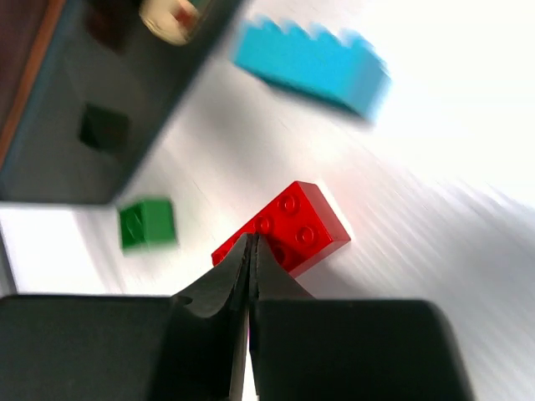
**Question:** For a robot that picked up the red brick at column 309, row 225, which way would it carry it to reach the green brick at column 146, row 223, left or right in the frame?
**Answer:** left

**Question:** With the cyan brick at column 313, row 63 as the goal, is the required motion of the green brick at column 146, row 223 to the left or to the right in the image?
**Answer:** right

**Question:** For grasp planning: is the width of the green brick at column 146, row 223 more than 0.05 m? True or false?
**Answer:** false

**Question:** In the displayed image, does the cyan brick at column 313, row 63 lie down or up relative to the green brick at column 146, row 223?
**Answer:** up

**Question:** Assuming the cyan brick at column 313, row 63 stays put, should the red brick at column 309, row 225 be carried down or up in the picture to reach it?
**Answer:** up

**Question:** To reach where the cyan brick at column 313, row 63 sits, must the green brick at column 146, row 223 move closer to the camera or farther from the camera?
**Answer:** closer

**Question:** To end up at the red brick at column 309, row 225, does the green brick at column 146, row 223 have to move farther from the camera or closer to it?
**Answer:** closer

